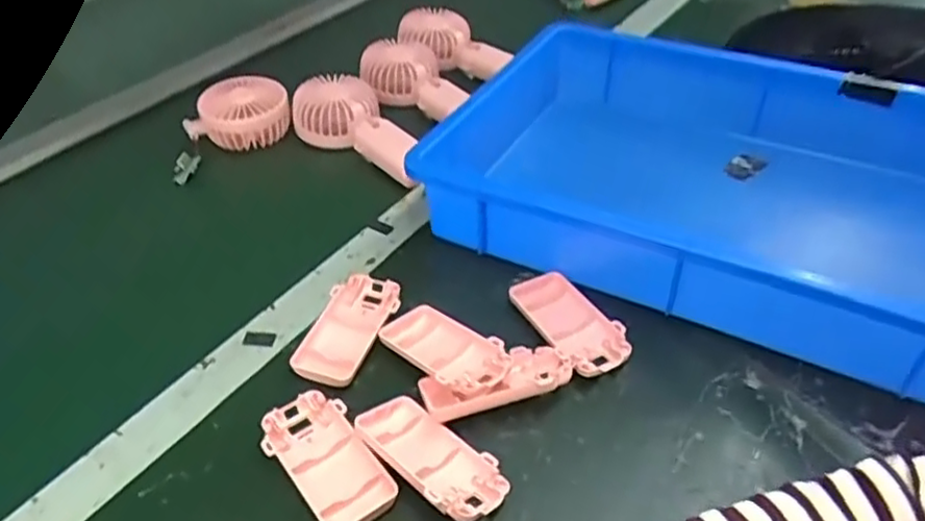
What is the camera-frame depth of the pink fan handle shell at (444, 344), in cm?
47.4
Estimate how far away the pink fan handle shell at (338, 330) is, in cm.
50.0
